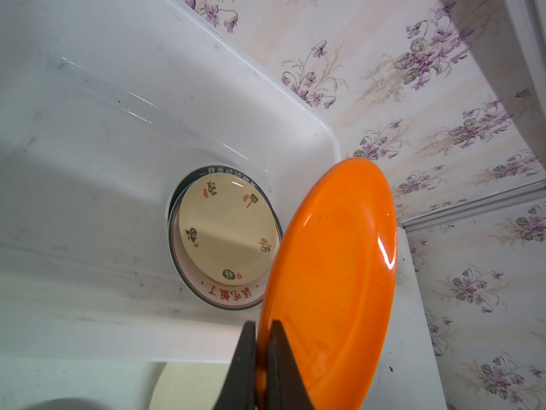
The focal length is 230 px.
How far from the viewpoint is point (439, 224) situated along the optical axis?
802mm

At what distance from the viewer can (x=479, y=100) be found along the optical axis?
17.37 inches

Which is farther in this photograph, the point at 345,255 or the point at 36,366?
the point at 36,366

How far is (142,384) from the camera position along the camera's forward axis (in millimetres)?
242

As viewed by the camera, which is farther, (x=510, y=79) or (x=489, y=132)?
(x=489, y=132)

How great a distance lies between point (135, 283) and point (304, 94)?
38.1 centimetres

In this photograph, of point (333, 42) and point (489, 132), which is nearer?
point (333, 42)

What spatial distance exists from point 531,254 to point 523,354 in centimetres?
23.7

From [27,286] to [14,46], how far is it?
0.790ft

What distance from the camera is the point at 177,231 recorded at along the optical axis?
27.3 cm

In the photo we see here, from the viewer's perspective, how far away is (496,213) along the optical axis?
2.305 ft

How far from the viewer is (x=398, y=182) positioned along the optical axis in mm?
660

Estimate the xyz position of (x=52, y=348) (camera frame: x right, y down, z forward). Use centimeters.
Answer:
(-11.3, 6.9, 11.4)

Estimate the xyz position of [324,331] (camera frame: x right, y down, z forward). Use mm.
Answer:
(33, 77, 152)

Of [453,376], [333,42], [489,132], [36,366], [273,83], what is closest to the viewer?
[36,366]

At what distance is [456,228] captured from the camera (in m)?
0.768

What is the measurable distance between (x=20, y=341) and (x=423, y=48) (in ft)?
1.722

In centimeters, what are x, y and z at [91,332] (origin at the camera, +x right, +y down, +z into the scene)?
(-10.1, 6.6, 12.4)

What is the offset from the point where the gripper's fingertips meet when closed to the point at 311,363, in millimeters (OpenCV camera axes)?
(29, 44, 54)

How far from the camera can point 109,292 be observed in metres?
0.246

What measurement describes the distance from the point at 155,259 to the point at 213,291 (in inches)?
3.27

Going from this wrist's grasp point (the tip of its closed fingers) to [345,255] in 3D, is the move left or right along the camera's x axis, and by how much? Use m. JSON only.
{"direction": "right", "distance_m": 0.052}

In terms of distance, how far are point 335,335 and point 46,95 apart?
390mm

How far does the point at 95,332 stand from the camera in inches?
4.93

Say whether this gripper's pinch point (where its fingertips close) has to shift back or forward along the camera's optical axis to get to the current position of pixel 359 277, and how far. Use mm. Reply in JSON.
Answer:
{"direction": "forward", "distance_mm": 76}

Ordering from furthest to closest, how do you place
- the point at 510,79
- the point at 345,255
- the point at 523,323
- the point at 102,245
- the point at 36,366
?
the point at 523,323 → the point at 510,79 → the point at 102,245 → the point at 36,366 → the point at 345,255

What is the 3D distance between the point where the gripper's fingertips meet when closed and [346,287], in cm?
8.7
